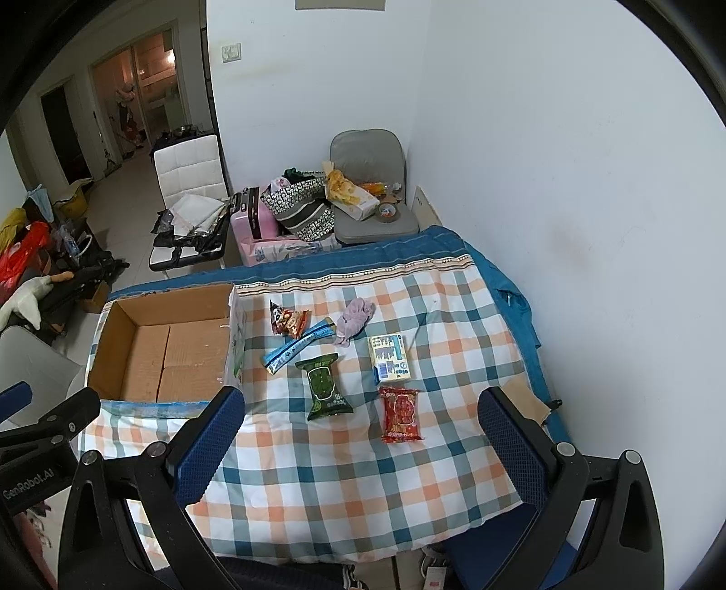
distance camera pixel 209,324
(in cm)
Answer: 58.1 cm.
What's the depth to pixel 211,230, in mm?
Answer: 1162 mm.
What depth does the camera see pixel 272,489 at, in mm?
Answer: 398 mm.
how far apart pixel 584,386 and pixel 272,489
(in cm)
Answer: 65.4 cm.
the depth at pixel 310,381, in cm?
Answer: 48.7 cm.
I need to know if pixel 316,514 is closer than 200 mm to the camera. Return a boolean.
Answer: False
